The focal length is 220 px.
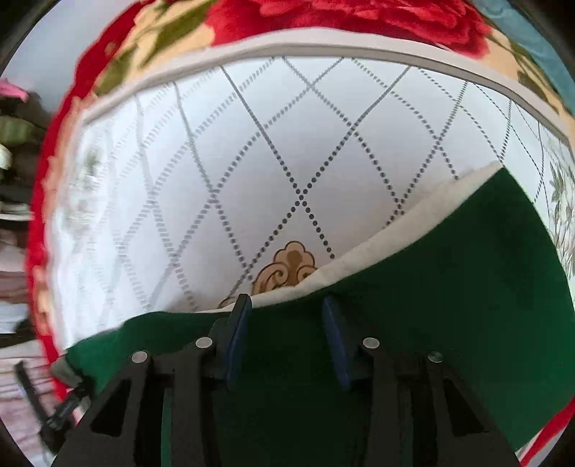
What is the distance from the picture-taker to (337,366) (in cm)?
7.2

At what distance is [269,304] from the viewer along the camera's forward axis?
12.6 cm

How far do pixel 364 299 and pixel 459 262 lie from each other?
0.213 ft

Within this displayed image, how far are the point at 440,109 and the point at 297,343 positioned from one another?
223 mm

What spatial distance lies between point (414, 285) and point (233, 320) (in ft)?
0.31

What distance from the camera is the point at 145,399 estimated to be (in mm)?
44

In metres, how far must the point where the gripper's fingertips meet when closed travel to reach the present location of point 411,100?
0.20

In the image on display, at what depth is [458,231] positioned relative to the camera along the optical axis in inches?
4.14

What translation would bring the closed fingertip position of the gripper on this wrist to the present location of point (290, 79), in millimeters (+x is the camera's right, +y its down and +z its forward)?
(2, -190, 38)

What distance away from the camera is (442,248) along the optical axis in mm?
105

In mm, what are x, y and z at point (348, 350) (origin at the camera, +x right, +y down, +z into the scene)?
(22, 39, 70)

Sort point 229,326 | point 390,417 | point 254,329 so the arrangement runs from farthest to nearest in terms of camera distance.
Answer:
point 254,329 > point 229,326 > point 390,417

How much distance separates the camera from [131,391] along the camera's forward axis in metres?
0.04

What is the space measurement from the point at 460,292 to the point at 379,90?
0.17m

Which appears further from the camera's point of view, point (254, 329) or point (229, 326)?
point (254, 329)

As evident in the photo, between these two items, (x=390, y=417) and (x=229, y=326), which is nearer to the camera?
(x=390, y=417)

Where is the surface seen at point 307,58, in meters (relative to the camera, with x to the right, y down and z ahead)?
(0.020, -0.185, 0.164)

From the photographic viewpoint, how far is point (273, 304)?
0.12 meters

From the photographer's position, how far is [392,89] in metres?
0.15

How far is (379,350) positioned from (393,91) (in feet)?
0.66

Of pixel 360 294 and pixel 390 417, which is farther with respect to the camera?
pixel 360 294

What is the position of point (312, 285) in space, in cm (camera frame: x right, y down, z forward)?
(1.4, 2.5, 12.3)

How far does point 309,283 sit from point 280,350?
0.04m

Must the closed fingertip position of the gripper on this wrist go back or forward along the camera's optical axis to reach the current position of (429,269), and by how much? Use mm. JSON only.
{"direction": "back", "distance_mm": 25}

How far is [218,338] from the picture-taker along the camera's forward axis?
77 millimetres

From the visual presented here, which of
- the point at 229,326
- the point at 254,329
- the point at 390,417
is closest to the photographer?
the point at 390,417

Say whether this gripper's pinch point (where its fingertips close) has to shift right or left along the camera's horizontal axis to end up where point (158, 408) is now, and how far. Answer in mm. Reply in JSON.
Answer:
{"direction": "left", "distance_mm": 45}
